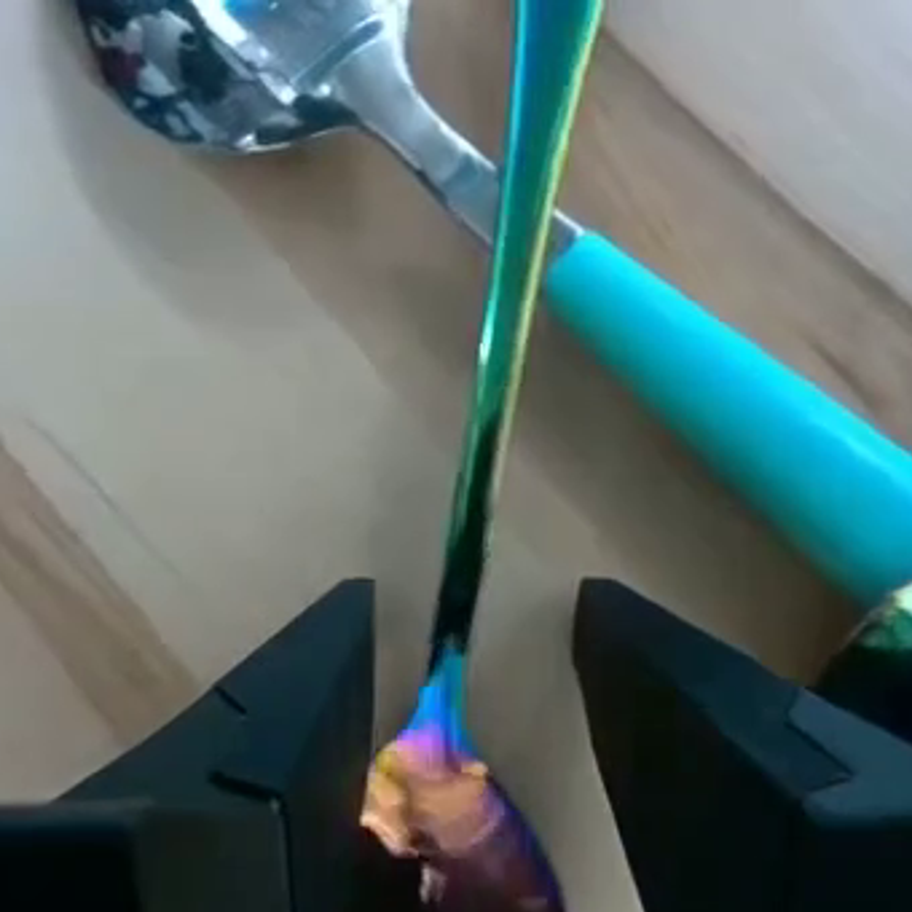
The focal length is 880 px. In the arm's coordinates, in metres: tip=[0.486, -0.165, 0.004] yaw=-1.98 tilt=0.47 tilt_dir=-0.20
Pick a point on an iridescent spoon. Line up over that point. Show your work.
Iridescent spoon: pixel (484, 403)
Going straight down, the gripper lands at: (501, 628)
Offset right in the image ~ -0.002 m
Offset up in the image ~ 0.027 m
Image right, in the arm's axes = (cos(yaw), sin(yaw)) = (cos(-1.98), sin(-1.98)) = (-0.398, -0.917)
Image up, in the arm's axes = (-sin(yaw), cos(yaw)) = (0.917, -0.398)
Move = offset right * image right + offset up * image up = -0.002 * (-0.398, -0.917) + 0.027 * (0.917, -0.398) = (0.026, -0.009) m
New position = tip + move = (0.486, -0.165) + (0.026, -0.009) = (0.512, -0.174) m
Distance to move = sqrt(0.026**2 + (-0.009)**2) = 0.028 m
Lined up already (within 0.02 m)? 0.028 >= 0.02, so no
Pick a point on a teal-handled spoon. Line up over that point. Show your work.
Teal-handled spoon: pixel (714, 403)
Going straight down, the gripper lands at: (501, 628)
Offset right in the image ~ 0.024 m
Offset up in the image ~ 0.027 m
Image right, in the arm's axes = (cos(yaw), sin(yaw)) = (cos(-1.98), sin(-1.98)) = (-0.398, -0.917)
Image up, in the arm's axes = (-sin(yaw), cos(yaw)) = (0.917, -0.398)
Move = offset right * image right + offset up * image up = 0.024 * (-0.398, -0.917) + 0.027 * (0.917, -0.398) = (0.015, -0.033) m
New position = tip + move = (0.486, -0.165) + (0.015, -0.033) = (0.501, -0.198) m
Distance to move = sqrt(0.015**2 + (-0.033)**2) = 0.036 m
Lined up already (within 0.02 m)? 0.036 >= 0.02, so no
